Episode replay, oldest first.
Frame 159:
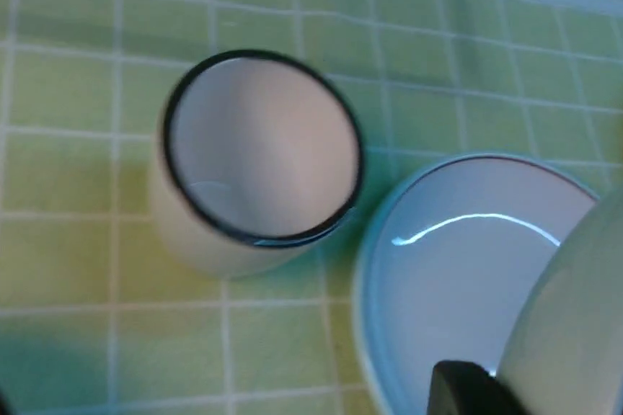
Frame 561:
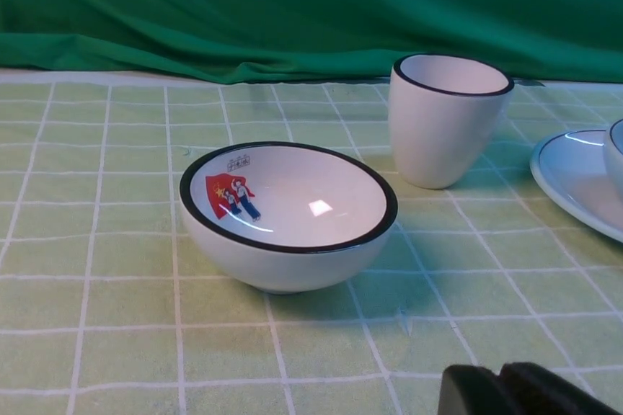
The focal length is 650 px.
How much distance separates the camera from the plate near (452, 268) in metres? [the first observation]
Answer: About 0.315 m.
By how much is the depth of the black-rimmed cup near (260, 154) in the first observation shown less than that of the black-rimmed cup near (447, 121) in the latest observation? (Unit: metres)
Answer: 0.161 m.
